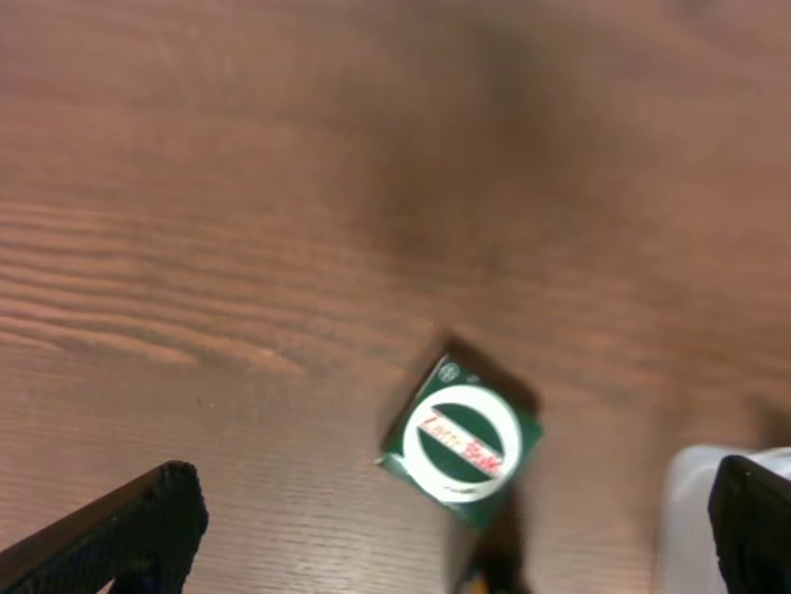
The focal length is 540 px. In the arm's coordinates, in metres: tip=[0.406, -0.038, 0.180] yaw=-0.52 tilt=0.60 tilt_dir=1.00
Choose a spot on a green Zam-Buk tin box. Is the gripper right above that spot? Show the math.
Green Zam-Buk tin box: at (467, 431)
Where the gripper would land: (428, 417)
Gap right in the image ≈ 0.019 m
Gap up in the image ≈ -0.007 m
Image right, in the arm's axes = (cos(yaw), sin(yaw)) = (cos(-0.52), sin(-0.52)) = (0.868, -0.497)
Image up, in the arm's axes = (-sin(yaw), cos(yaw)) = (0.497, 0.868)
Move = gap right * image right + gap up * image up = 0.019 * (0.868, -0.497) + (-0.007) * (0.497, 0.868) = (0.013, -0.016) m
New position = tip + move = (0.406, -0.038) + (0.013, -0.016) = (0.419, -0.054) m
Length of the move = sqrt(0.013^2 + (-0.016)^2) = 0.021 m
Lined up (within 0.02 m)? 0.021 >= 0.02, so no
